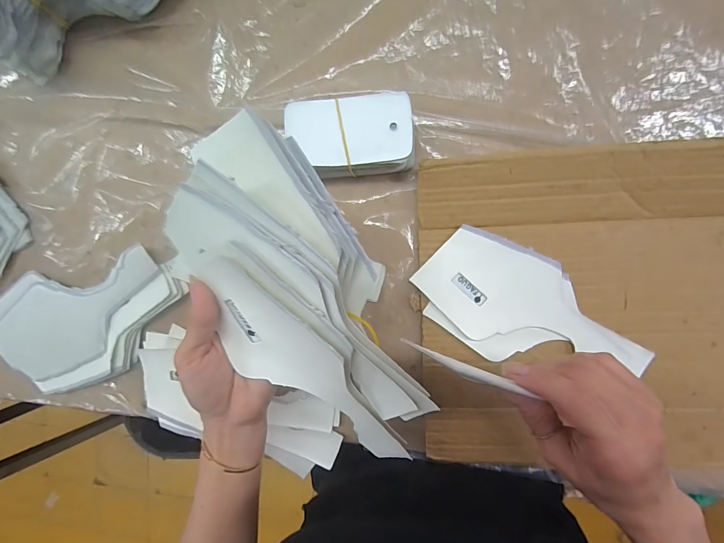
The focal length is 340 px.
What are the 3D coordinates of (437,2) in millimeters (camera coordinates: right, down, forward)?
(65, -233, 297)

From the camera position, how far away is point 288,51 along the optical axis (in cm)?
31.5

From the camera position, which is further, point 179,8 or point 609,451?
point 179,8

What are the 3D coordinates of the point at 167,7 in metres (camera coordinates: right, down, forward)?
(-0.182, -0.247, 0.320)

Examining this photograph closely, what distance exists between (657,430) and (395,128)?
0.262 metres

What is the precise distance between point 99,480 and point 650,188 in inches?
64.62

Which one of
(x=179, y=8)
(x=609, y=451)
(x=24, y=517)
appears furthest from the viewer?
(x=24, y=517)

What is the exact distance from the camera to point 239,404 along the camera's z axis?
0.253 m

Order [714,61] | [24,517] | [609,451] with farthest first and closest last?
1. [24,517]
2. [714,61]
3. [609,451]

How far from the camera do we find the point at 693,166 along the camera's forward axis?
270mm

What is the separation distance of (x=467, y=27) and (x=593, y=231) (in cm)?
20.9

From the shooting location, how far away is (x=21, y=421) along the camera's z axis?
117.8cm

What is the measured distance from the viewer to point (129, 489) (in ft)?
3.973

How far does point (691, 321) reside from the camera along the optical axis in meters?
0.293

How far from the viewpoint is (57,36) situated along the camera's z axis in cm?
31.8

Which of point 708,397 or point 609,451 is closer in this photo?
point 609,451

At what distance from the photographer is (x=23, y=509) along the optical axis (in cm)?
119.6

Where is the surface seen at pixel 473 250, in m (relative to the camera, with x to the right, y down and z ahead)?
(0.098, -0.019, 0.304)

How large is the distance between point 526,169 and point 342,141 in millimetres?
157

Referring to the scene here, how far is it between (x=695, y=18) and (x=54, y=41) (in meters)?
0.552

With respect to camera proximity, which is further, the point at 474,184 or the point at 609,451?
the point at 474,184

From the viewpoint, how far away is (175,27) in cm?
32.2

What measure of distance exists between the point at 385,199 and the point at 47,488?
63.94 inches
